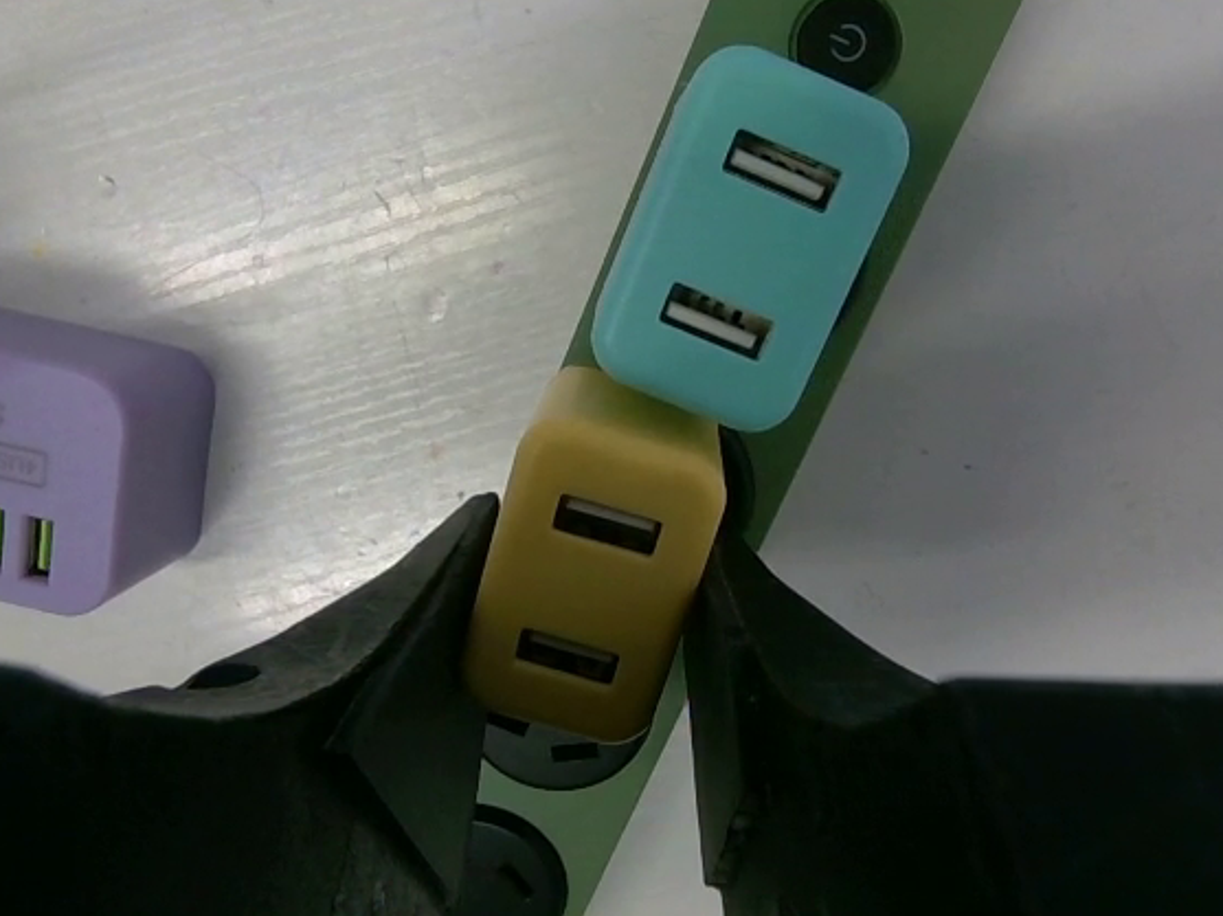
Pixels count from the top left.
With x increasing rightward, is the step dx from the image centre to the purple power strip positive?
no

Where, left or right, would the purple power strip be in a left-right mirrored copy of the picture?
right

